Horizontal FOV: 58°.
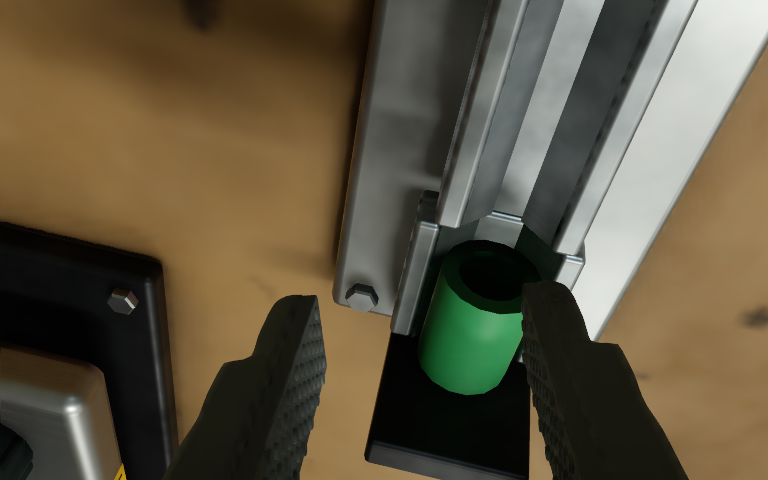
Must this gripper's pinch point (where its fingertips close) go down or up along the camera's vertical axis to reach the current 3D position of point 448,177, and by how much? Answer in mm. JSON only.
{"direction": "up", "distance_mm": 37}

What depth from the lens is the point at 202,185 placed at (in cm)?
25.1

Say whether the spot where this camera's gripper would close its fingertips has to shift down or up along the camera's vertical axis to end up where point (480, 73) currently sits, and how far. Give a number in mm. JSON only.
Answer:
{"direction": "up", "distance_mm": 60}

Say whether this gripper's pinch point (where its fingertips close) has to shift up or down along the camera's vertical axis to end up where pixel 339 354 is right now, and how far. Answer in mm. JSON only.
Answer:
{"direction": "down", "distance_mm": 30}

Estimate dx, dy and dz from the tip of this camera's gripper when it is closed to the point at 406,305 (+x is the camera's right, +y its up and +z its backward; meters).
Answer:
(-0.001, -0.001, -0.065)

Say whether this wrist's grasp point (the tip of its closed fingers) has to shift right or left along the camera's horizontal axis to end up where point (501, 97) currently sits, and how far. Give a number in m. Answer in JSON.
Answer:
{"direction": "right", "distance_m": 0.020}

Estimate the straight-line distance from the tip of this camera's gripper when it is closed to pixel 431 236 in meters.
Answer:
0.05

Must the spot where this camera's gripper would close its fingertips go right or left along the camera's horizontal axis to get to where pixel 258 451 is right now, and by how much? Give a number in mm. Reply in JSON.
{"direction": "left", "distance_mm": 28}

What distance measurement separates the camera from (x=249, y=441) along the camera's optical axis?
0.362ft

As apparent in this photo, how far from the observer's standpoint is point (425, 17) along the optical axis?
0.18 meters

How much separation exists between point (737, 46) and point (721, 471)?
8.44 inches

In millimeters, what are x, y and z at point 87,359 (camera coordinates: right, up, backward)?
(-134, -54, -313)

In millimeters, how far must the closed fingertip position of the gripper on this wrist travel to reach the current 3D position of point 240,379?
50

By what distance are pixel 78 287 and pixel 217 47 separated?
0.413ft

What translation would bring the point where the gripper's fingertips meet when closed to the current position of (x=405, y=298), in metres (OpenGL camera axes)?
(-0.002, 0.001, -0.063)

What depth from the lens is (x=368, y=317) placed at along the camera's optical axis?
0.28 m

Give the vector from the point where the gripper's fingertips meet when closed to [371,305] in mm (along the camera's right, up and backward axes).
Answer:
(-13, -3, -87)

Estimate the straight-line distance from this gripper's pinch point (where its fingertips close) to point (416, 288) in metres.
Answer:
0.06

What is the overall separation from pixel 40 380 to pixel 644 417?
23.0cm

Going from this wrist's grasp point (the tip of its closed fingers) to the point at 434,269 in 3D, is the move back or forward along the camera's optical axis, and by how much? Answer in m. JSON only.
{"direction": "forward", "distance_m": 0.055}
